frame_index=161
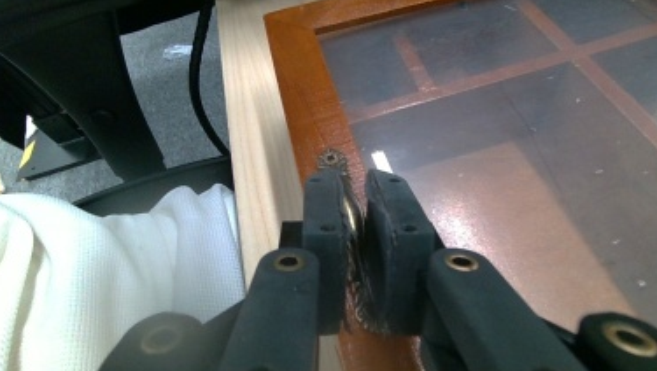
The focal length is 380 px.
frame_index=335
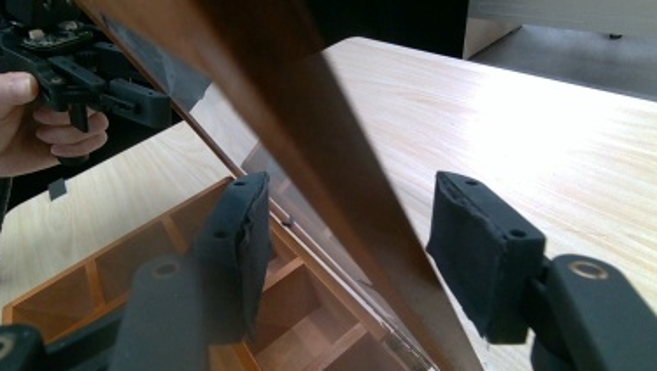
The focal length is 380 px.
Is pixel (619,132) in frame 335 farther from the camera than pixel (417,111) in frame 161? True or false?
true
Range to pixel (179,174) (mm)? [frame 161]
about 431 millimeters
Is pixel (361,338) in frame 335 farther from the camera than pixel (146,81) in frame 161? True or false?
false
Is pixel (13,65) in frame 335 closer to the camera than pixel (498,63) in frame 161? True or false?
false
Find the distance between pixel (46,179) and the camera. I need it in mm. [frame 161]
about 1249 millimeters
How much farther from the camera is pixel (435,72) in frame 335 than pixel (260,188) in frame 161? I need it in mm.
292 millimeters
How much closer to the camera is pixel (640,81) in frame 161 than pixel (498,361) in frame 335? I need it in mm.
39 millimeters
